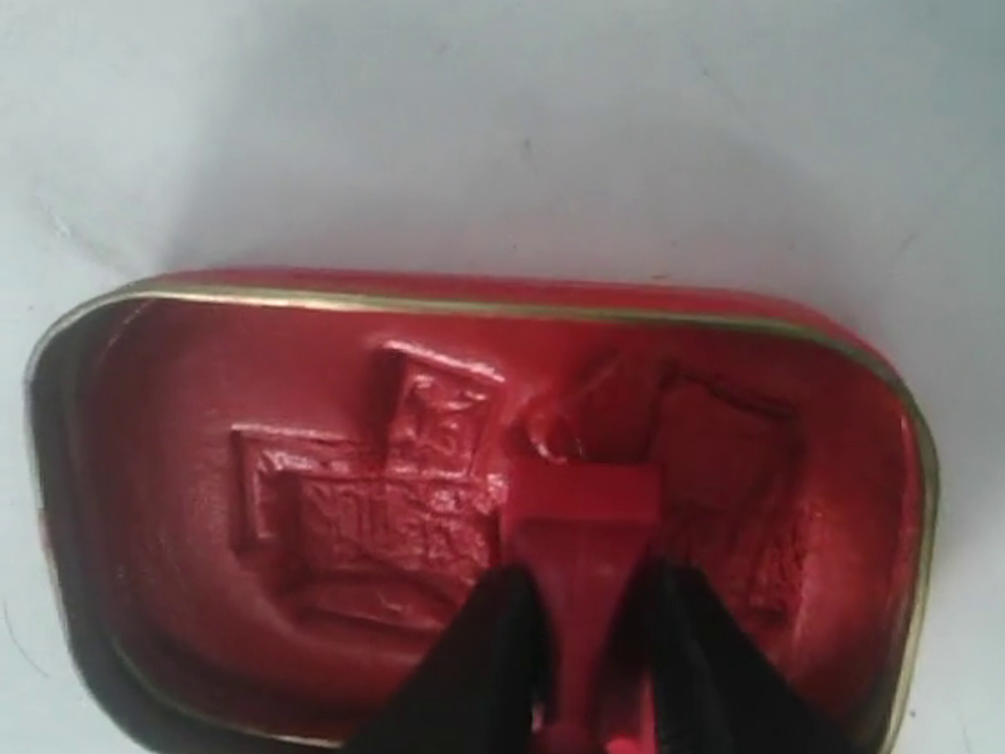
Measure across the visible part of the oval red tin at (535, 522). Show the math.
Physical span: about 13.6 cm
Edges: (44, 522), (933, 522)
Apparent span = 933 - 44 = 889 px
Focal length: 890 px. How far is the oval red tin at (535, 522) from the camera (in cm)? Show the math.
Depth = focal length * physical span / apparent span = 890 * 13.6 / 889 = 13.6 cm
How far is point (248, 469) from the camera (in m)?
0.151
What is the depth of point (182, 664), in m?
0.160
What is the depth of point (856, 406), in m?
0.132
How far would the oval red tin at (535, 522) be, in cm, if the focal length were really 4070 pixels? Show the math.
Depth = focal length * physical span / apparent span = 4070 * 13.6 / 889 = 62.3 cm
